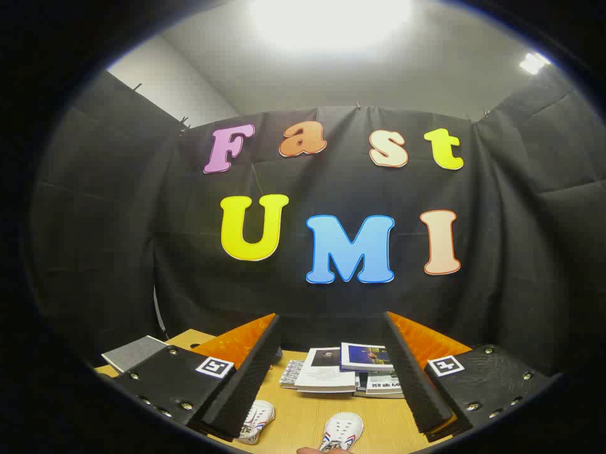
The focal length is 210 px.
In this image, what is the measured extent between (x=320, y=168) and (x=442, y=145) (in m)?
0.615

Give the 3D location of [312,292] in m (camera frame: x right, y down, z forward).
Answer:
(0.034, 0.303, 0.800)

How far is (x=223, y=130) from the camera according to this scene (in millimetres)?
1095

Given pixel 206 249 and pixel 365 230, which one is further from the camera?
pixel 206 249

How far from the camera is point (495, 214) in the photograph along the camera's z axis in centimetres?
64.3

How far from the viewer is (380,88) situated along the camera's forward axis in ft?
5.091

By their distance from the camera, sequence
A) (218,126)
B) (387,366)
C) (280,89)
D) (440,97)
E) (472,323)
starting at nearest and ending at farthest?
(387,366)
(472,323)
(218,126)
(440,97)
(280,89)

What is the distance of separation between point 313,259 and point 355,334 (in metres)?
0.406

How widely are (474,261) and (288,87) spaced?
2.400m

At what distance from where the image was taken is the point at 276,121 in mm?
1010

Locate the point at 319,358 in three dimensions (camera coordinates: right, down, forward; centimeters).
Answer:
(3.8, 50.1, 55.7)

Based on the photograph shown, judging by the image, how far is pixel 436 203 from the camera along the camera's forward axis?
0.746 meters

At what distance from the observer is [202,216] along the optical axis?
3.259 ft

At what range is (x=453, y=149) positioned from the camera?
0.750 metres

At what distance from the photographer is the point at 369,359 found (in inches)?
18.30

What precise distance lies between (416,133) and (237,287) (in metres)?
1.200

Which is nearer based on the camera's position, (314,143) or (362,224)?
(362,224)
